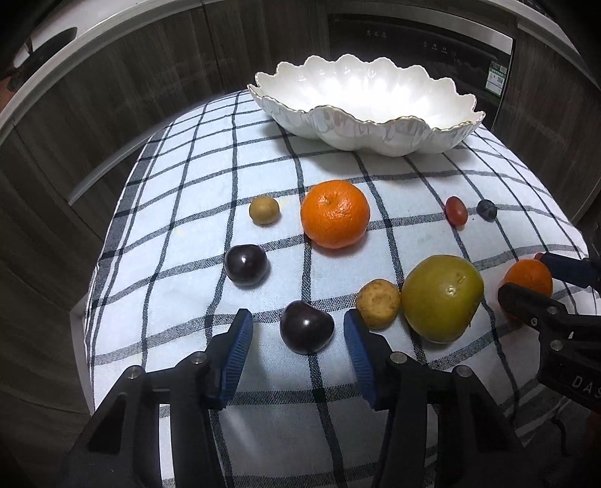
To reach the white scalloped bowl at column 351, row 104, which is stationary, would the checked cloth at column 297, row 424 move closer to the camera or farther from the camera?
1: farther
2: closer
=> 1
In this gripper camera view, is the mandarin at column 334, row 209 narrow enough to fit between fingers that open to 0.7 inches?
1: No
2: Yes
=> 1
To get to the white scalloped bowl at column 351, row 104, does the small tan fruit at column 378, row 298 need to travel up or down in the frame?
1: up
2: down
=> 1
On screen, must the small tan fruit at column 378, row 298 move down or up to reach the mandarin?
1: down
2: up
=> 2
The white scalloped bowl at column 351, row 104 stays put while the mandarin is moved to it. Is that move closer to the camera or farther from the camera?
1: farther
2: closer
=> 1
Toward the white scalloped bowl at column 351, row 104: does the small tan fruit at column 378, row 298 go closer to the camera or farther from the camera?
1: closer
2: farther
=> 2
